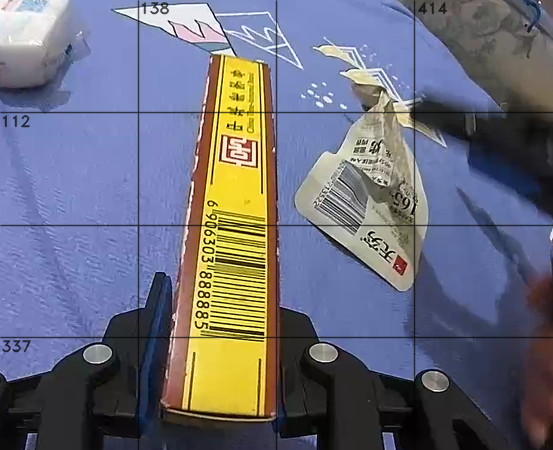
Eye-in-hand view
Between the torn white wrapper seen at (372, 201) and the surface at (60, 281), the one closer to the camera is the surface at (60, 281).
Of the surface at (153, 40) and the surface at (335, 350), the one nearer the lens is the surface at (335, 350).
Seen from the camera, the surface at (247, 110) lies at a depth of 118 millimeters.
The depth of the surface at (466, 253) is 224 millimeters.
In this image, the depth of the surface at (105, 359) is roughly 71 millimeters.
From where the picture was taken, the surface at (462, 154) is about 299 millimeters away.
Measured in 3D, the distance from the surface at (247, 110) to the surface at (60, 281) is 90 millimeters.
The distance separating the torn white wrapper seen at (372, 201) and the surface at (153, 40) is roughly 179 millimeters.
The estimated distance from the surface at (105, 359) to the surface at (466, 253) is 224 millimeters.
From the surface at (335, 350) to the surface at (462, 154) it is 279 millimeters.
